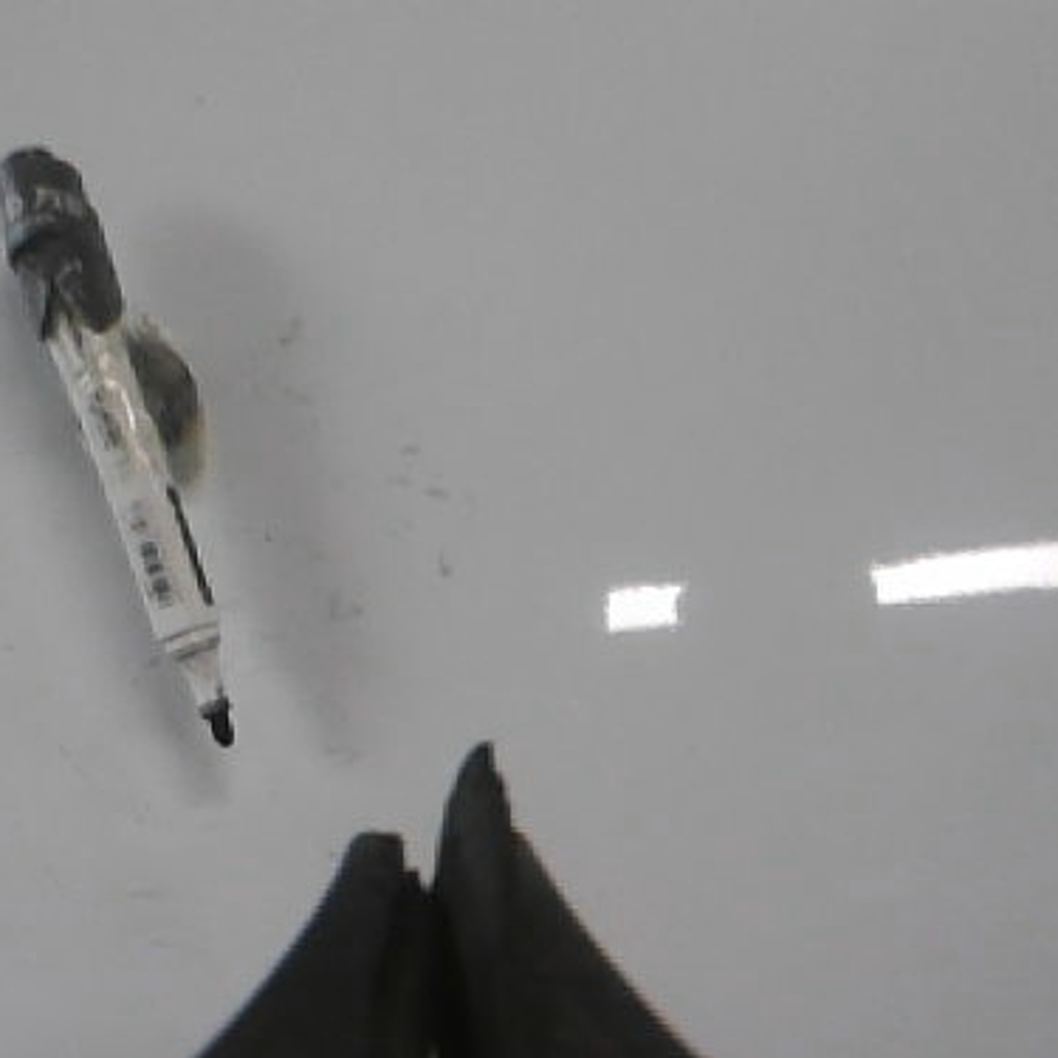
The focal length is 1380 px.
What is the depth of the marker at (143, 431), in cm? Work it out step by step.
Real span ≈ 11.4 cm
Edges: (33, 148), (219, 624)
Span in the image = √((219 - 33)² + (624 - 148)²) = 511 px
Distance = focal length · real span / span in the image = 1380 · 11.4 / 511 = 30.8 cm
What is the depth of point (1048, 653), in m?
0.319
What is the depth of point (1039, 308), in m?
0.325
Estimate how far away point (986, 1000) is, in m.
0.314
